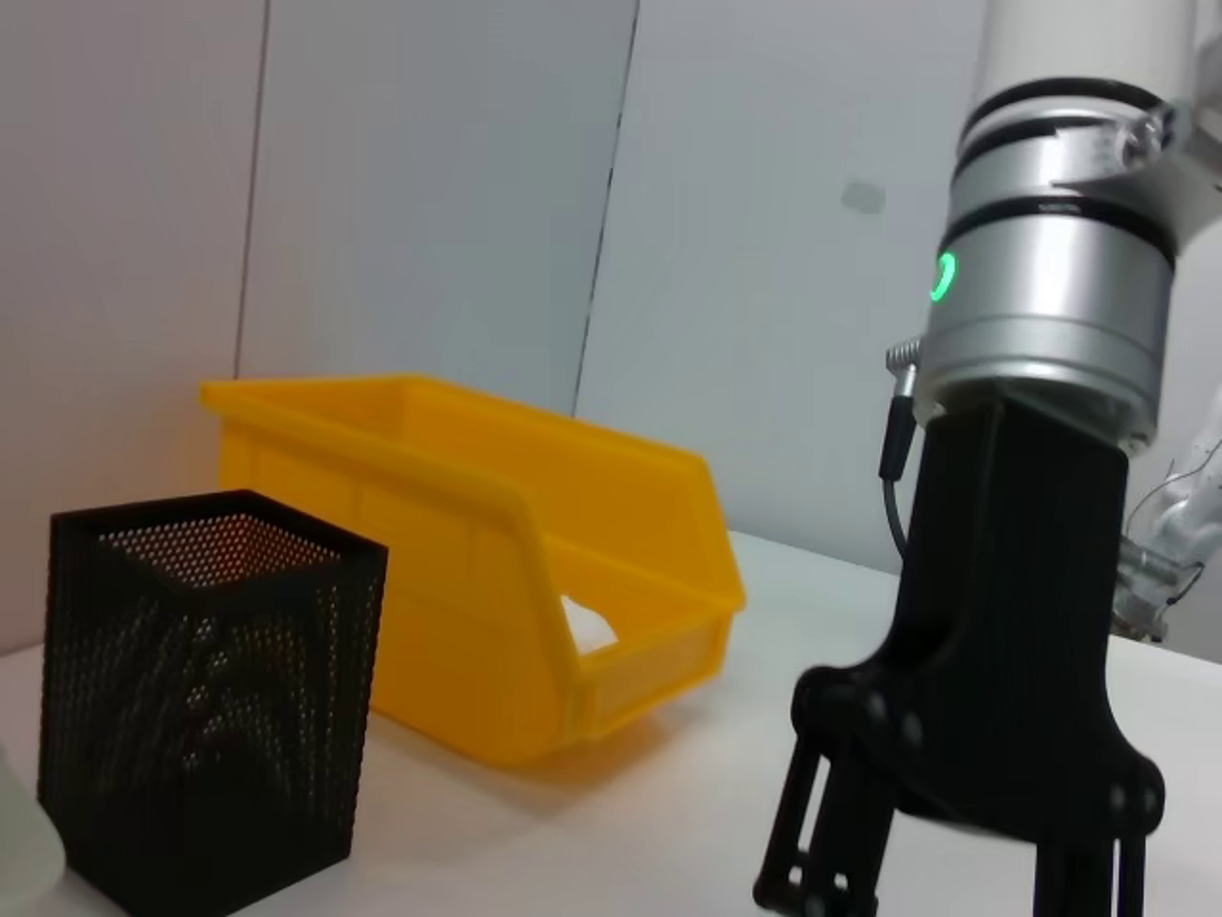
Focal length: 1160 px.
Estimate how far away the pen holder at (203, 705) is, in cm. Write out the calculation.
Real size ≈ 9.7 cm
Edge pixels: (43, 696), (367, 713)
Size in the image = sqrt((367 - 43)^2 + (713 - 696)^2) = 324 px
Distance from the camera = focal length * real size / size in the image = 1160 * 9.7 / 324 = 34.7 cm
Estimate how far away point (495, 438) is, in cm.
59.9
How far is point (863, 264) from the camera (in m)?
0.871
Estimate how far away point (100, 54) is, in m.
0.473
